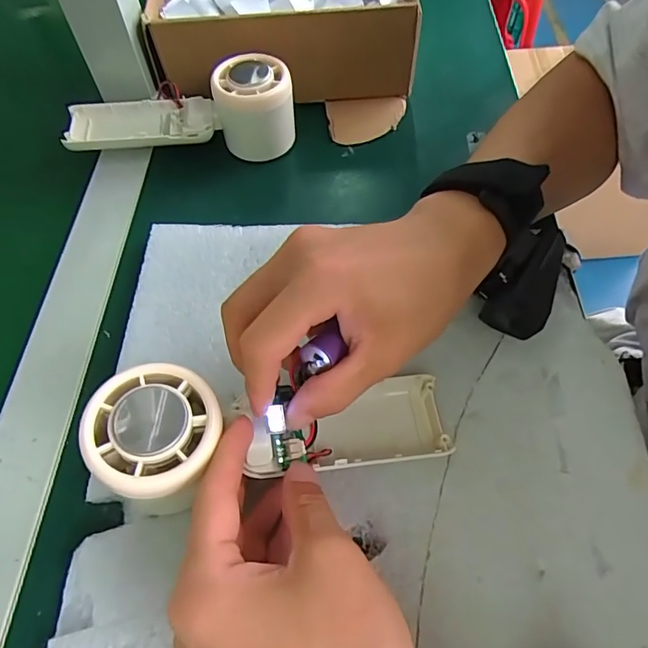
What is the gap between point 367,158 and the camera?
377mm

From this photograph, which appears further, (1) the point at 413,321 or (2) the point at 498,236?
(2) the point at 498,236

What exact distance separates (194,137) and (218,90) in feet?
0.129

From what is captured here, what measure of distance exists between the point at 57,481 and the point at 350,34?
1.151ft

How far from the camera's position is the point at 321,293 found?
186 millimetres

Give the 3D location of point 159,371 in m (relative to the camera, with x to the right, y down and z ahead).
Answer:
(-0.072, 0.021, 0.212)

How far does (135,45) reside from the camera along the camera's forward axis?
353 mm

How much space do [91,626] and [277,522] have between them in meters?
0.091

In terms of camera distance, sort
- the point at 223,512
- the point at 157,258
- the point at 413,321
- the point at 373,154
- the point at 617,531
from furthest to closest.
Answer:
the point at 373,154 → the point at 157,258 → the point at 617,531 → the point at 413,321 → the point at 223,512

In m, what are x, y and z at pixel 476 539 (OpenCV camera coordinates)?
(0.072, 0.101, 0.227)

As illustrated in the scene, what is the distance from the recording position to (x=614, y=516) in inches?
8.95

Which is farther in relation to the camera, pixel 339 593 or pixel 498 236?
pixel 498 236

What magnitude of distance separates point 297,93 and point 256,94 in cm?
8.0

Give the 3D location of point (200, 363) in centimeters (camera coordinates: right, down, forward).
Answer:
(-7.0, 2.3, 27.4)

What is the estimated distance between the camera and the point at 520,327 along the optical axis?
0.260m

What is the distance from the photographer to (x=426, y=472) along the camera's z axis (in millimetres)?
241

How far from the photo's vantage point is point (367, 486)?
23.9 centimetres

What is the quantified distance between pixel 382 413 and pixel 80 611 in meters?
0.165

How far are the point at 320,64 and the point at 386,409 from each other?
0.279 metres

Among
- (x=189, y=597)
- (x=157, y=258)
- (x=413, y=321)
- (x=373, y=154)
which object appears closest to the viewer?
(x=189, y=597)

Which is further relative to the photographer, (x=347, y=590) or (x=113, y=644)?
(x=113, y=644)

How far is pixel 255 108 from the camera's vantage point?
1.077 ft

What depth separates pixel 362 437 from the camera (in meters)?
0.244
